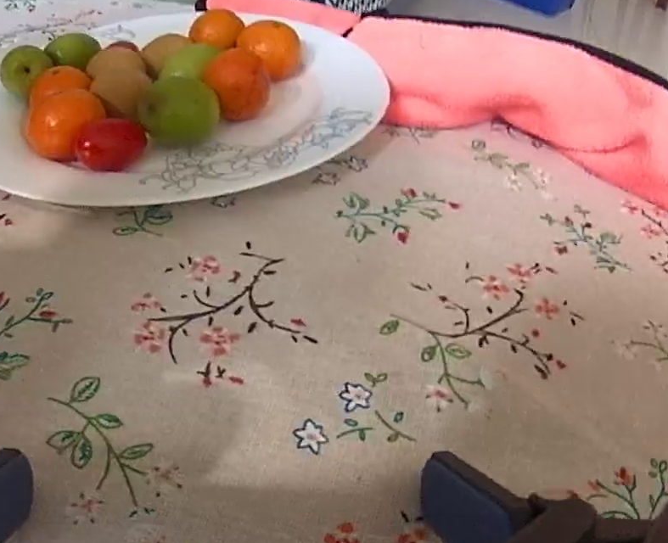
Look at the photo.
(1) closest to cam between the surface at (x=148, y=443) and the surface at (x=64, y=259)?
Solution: Should be the surface at (x=148, y=443).
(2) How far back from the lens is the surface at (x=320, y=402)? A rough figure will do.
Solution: Somewhere near 0.18 metres.
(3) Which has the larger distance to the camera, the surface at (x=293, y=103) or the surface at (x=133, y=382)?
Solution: The surface at (x=293, y=103) is the farther one.
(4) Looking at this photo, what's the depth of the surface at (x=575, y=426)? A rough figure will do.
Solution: It's about 0.18 metres away.
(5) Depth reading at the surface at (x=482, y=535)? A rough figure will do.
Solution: Maybe 0.11 metres.
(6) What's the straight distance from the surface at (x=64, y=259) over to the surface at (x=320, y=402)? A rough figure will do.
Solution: Around 0.10 metres, point to point.
